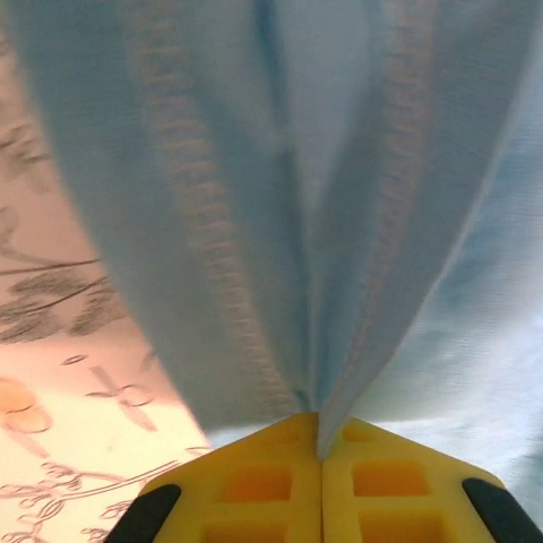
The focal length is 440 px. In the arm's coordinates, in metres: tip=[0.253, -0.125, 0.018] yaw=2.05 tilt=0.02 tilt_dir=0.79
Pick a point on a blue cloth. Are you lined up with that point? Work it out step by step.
Blue cloth: at (388, 212)
Going straight down, the gripper lands at: (320, 409)
Error right in the image ≈ 0.012 m
Error up in the image ≈ 0.048 m
Image right, in the arm's axes = (cos(yaw), sin(yaw)) = (cos(2.05), sin(2.05)) = (-0.461, 0.887)
Image up, in the arm's axes = (-sin(yaw), cos(yaw)) = (-0.887, -0.461)
Move = error right × image right + error up × image up = 0.012 × (-0.461, 0.887) + 0.048 × (-0.887, -0.461) = (-0.048, -0.011) m
New position = tip + move = (0.253, -0.125) + (-0.048, -0.011) = (0.205, -0.136) m
Distance to move = √((-0.048)² + (-0.011)²) = 0.049 m
Lined up (within 0.02 m)? 0.049 ≥ 0.02, so no
